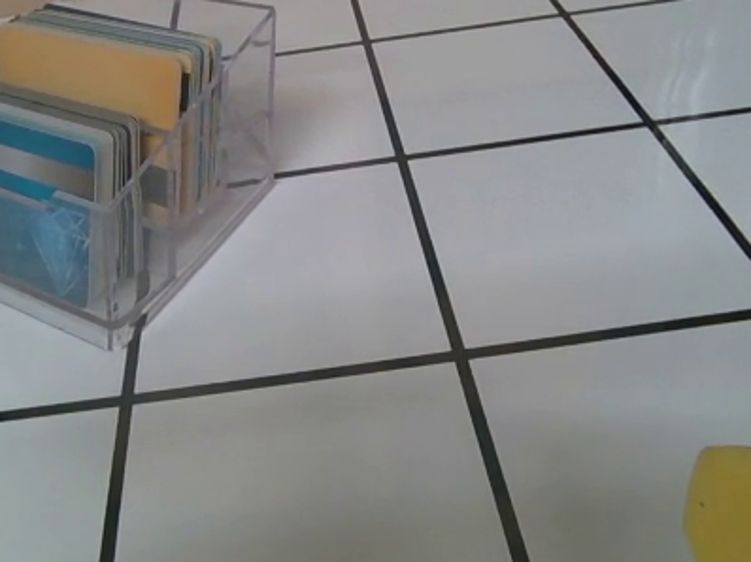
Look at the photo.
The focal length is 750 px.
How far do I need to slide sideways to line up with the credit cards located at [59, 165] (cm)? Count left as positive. +8.0
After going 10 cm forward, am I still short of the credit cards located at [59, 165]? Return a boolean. True
